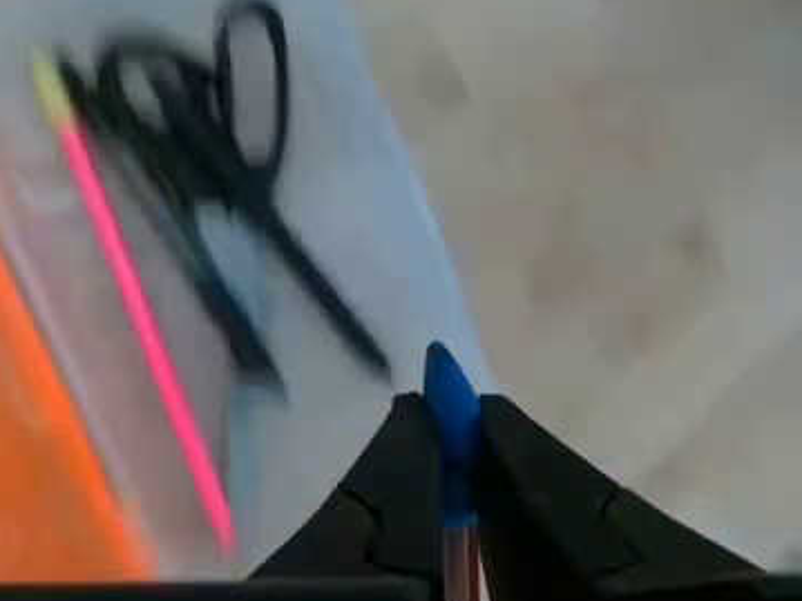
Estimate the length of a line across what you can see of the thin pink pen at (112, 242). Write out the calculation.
Physical size: about 19.0 cm
Opposite edges: (36, 53), (235, 549)
Size in the image = sqrt((235 - 36)^2 + (549 - 53)^2) = 534 px
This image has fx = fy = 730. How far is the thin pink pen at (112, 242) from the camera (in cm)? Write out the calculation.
Depth = focal length * physical size / size in the image = 730 * 19.0 / 534 = 26.0 cm
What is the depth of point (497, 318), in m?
0.309
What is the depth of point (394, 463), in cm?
8.2
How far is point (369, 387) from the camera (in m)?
0.285
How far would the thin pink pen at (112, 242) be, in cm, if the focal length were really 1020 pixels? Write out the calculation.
Depth = focal length * physical size / size in the image = 1020 * 19.0 / 534 = 36.3 cm
